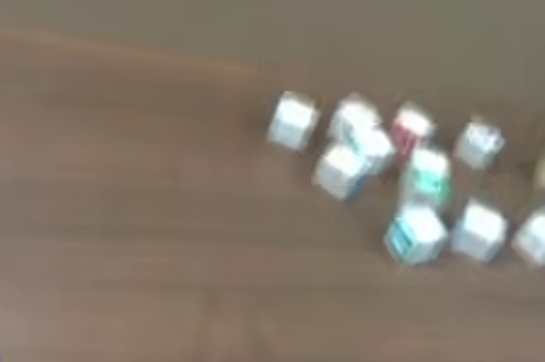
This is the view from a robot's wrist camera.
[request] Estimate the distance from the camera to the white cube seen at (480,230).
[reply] 529 mm
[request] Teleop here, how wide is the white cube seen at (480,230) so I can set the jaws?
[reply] 41 mm
